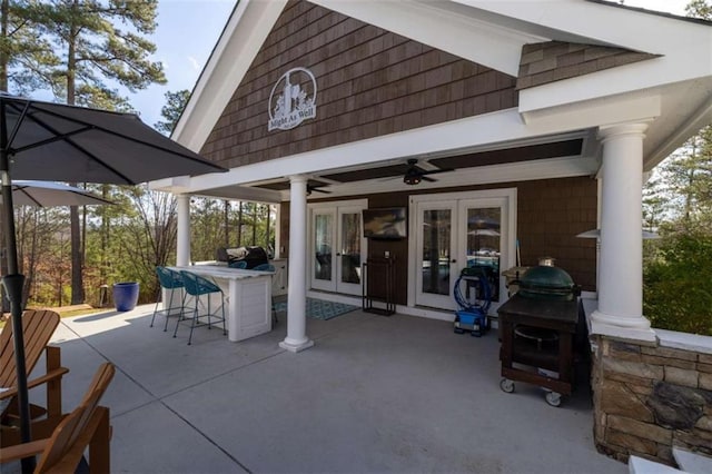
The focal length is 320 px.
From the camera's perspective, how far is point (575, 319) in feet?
9.26

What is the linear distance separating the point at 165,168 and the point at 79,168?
0.76 m

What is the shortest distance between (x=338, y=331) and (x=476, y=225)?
3.06 metres

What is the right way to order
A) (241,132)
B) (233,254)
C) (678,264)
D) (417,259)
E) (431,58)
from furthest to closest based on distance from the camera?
(233,254) → (417,259) → (241,132) → (678,264) → (431,58)

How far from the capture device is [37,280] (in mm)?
9820

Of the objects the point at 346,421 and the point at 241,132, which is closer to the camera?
the point at 346,421

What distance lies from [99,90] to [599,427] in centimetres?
1185

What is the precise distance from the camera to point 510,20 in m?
2.63

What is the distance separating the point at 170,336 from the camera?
4957 mm

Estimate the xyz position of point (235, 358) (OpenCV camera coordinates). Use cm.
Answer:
(-154, 155, 407)

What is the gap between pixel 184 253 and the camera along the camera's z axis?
20.7 ft

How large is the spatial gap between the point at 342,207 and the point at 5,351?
583 cm

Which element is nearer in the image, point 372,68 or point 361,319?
point 372,68

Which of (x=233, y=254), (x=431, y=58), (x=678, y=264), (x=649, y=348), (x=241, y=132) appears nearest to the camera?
(x=649, y=348)

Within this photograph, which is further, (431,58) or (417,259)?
(417,259)

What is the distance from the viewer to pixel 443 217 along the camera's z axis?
612 centimetres

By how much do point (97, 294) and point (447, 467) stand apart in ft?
40.5

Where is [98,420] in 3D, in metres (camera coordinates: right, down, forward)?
(-1.34, 0.95, 1.66)

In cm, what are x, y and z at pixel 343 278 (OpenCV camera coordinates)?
(-31, 99, 761)

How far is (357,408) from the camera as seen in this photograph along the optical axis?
2.90 meters

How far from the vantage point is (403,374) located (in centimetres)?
361

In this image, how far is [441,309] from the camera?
19.8 ft

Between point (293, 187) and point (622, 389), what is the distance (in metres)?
3.99
